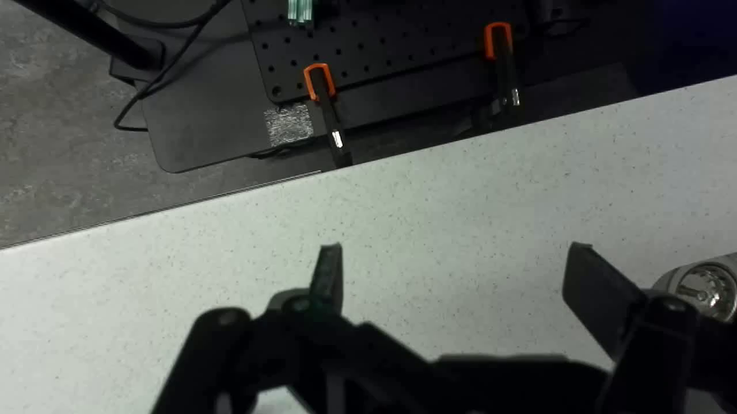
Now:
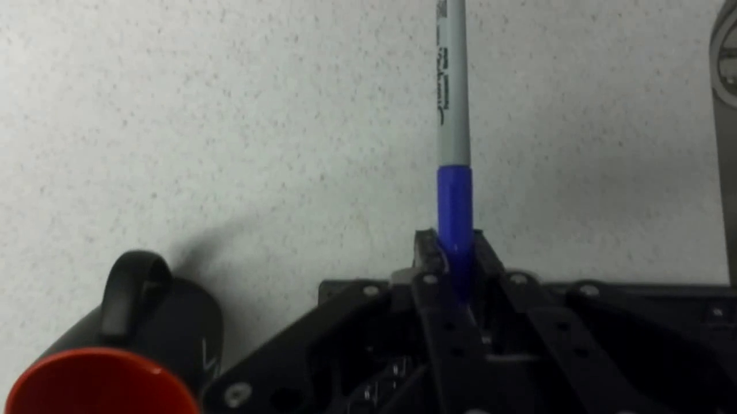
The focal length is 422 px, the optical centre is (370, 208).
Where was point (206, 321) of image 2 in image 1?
out of view
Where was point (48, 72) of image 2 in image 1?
[190, 284]
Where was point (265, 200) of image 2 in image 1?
hidden
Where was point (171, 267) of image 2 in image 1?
out of view
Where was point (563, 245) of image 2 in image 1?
out of view
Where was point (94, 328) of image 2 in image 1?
out of view
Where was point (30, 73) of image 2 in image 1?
[178, 284]
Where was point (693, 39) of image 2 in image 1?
hidden
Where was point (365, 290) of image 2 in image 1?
on the gripper
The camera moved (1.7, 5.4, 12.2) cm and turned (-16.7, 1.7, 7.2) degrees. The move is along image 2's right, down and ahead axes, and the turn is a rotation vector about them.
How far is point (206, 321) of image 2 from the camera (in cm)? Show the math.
Match in image 1: out of view, so can't triangulate
Estimated depth ≈ 25.8 cm
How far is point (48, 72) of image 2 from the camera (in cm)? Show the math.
Match in image 1: (190, 284)
Lens distortion: small
Without the rotation = (190, 284) rotated by (16.7, -1.7, -7.2) degrees = (181, 183)
Parallax in x = 181 - 48 = 133 px
Pixels from centre = 181 - 370 = -189 px
Depth = (focal length × move right - pixels from centre × move ahead) / parallax = (422 × 1.7 - (-189) × 12.2) / 133 = (717.4 - (-2305.8)) / 133 = 3023.2 / 133 = 22.7 cm
